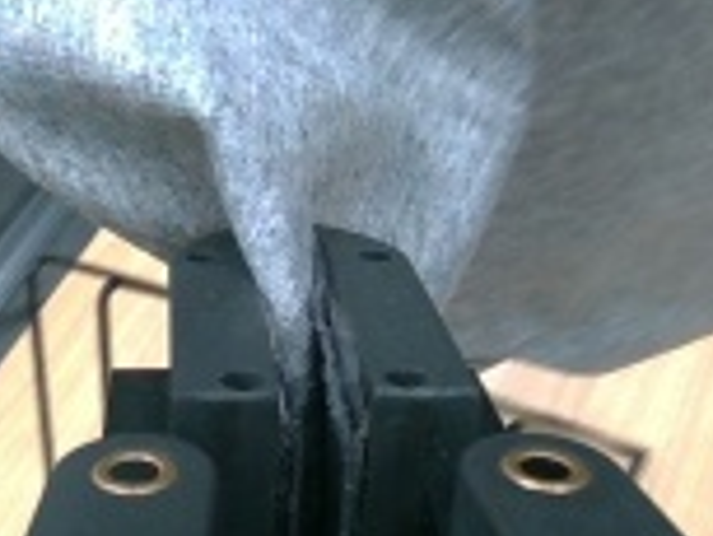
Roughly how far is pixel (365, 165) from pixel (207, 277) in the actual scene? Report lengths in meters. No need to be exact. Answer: 0.03 meters
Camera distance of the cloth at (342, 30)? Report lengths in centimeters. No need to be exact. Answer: 12 centimeters
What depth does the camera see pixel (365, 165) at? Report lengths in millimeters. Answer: 126 millimeters
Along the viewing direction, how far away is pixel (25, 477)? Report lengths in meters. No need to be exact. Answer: 0.45 meters
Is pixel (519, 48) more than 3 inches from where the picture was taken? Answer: yep
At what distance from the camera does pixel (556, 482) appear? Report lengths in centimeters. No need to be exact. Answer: 8 centimeters
